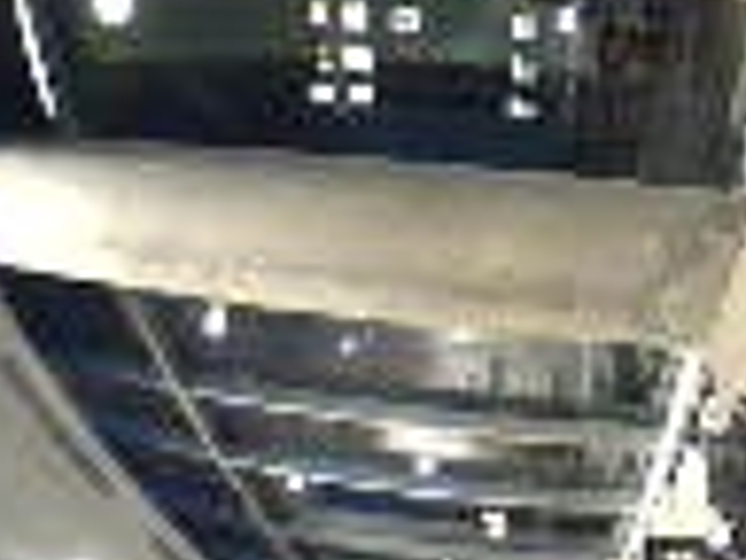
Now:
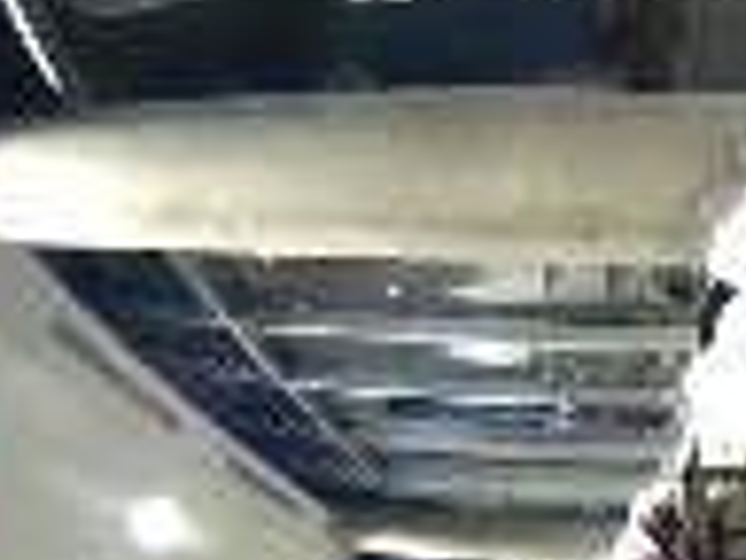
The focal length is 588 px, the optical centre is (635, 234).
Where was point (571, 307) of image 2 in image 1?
[518, 400]
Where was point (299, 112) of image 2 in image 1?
[292, 168]
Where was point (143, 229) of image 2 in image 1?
[120, 263]
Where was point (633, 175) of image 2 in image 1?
[597, 254]
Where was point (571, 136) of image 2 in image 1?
[547, 212]
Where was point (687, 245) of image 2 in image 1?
[648, 320]
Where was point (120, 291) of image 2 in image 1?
[68, 340]
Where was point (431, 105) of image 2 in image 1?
[418, 174]
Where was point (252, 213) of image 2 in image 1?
[233, 258]
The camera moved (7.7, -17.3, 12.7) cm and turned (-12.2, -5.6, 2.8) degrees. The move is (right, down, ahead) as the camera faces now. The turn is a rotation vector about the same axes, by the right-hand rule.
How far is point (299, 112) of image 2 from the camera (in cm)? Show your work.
Same point in image 1: (292, 168)
Lens distortion: too large to triangulate
Depth by eye ≈ 174.8 cm
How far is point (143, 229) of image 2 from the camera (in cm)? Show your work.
Same point in image 1: (120, 263)
Lens distortion: too large to triangulate
Depth by eye ≈ 176.5 cm
